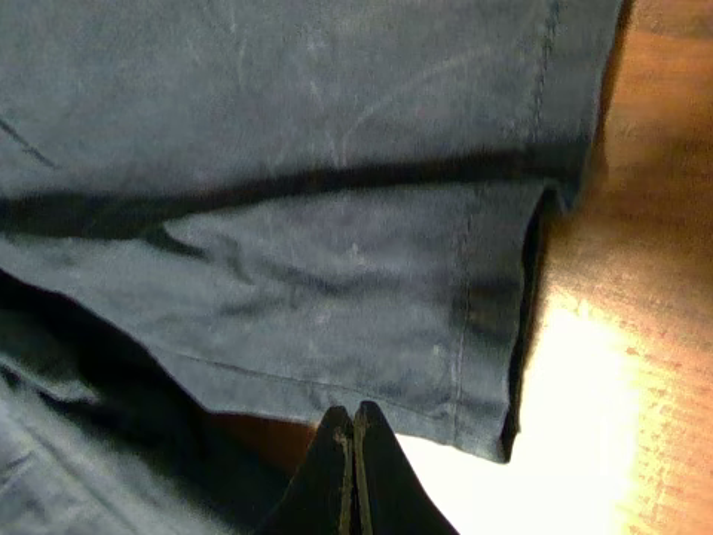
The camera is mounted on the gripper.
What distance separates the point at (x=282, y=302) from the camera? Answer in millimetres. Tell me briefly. Depth: 149 millimetres.
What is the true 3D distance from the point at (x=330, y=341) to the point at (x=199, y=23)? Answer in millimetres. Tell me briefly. Looks like 98 millimetres.
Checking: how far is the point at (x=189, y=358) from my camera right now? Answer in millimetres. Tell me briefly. 183 millimetres from the camera.
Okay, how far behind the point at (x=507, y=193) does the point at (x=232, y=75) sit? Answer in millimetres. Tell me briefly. My estimate is 29 millimetres.
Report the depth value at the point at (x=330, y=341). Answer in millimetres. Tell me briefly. Maybe 143 millimetres.
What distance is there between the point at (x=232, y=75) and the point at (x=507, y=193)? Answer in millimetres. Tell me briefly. Straight line: 83 millimetres.
